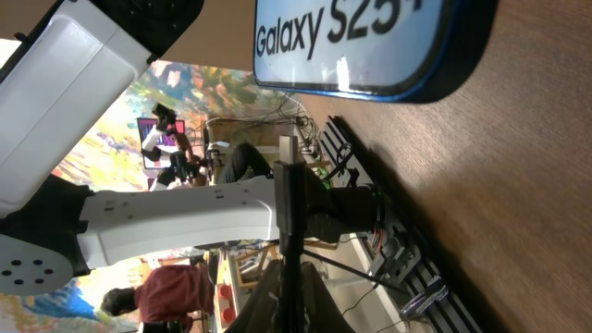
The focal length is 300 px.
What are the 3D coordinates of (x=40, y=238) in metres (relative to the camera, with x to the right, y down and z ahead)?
(-0.209, 0.059, 0.245)

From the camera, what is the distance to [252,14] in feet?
2.383

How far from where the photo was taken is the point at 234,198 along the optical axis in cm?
32.0

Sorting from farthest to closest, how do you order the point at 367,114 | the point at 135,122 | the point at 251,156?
the point at 135,122 → the point at 251,156 → the point at 367,114

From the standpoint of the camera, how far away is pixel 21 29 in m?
0.594

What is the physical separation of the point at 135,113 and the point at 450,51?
2740mm

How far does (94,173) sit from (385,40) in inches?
121.00

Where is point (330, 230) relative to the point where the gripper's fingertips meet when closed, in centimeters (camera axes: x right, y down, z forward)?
(4.4, 4.2, 26.0)

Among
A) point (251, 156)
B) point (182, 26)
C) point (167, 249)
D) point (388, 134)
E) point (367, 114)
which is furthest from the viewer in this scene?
point (251, 156)

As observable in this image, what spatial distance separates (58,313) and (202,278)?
6.617 ft

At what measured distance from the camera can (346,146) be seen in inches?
18.98

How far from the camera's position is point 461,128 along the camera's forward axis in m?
0.314

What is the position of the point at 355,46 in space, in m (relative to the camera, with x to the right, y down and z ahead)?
(0.010, -0.020, 0.050)

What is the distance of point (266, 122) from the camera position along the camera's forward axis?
8.491ft

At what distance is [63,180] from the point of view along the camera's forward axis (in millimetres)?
298

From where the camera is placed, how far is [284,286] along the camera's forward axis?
7.7 cm

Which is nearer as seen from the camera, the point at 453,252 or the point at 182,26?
the point at 182,26

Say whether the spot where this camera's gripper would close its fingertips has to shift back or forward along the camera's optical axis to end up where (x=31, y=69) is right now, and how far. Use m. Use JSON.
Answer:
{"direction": "forward", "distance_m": 0.097}

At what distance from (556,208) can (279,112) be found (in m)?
2.508

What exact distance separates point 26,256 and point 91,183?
2832 millimetres

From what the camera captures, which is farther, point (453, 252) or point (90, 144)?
point (90, 144)

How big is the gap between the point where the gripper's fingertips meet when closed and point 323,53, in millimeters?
68

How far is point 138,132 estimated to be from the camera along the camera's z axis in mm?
2491

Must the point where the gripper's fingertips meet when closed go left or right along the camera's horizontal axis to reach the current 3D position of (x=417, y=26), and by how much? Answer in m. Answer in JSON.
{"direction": "right", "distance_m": 0.016}

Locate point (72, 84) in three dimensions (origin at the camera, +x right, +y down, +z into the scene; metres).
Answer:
(-0.150, -0.055, 0.203)

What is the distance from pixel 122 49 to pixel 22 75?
65 millimetres

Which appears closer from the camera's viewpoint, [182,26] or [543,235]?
[182,26]
